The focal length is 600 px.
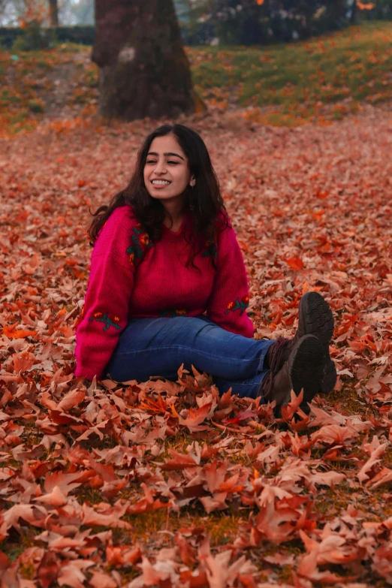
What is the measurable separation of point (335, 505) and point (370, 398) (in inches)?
39.1

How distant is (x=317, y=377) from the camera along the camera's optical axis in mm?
2779

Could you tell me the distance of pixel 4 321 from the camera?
14.2 ft

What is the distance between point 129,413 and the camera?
10.2ft

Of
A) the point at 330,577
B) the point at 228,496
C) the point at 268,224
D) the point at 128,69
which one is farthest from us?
the point at 128,69

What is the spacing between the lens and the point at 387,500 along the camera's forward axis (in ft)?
7.79

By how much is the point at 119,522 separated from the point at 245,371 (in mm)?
1150

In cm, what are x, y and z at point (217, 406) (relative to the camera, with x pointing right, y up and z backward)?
(11, -58, -310)

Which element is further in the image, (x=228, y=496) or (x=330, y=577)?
(x=228, y=496)

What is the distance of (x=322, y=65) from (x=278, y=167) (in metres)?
10.8

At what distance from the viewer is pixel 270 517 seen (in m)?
2.16

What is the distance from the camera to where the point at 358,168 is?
955 centimetres

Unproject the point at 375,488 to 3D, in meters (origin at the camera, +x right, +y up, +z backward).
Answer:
(0.74, -0.80, -2.46)

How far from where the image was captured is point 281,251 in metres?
5.94

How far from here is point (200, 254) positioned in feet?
11.5

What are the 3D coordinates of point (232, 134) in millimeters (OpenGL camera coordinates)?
(840, 3674, -13797)

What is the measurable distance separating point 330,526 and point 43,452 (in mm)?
1324

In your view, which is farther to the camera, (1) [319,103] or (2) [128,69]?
(1) [319,103]

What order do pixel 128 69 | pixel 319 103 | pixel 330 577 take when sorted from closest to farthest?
pixel 330 577 → pixel 128 69 → pixel 319 103

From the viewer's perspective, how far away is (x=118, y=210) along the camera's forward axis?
343 cm

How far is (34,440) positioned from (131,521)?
0.84 meters

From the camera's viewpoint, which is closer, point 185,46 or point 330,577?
point 330,577

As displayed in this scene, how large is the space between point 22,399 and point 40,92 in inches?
714
